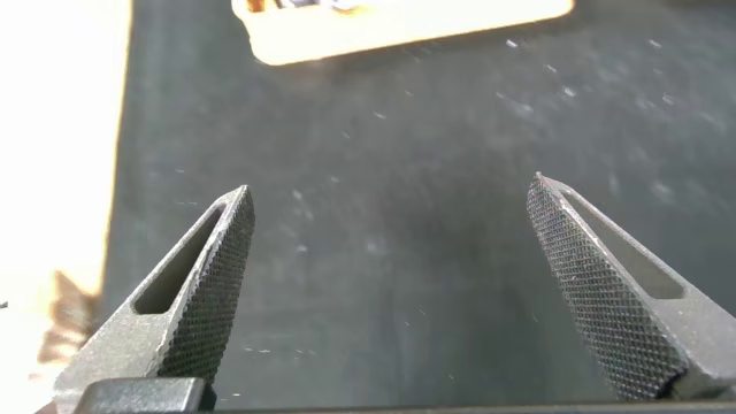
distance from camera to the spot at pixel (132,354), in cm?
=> 7.0
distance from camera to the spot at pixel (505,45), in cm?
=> 42.6
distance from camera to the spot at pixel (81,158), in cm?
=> 41.4
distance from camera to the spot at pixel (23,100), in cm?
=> 44.9
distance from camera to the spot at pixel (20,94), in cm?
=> 45.3
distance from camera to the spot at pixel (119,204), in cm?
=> 38.9
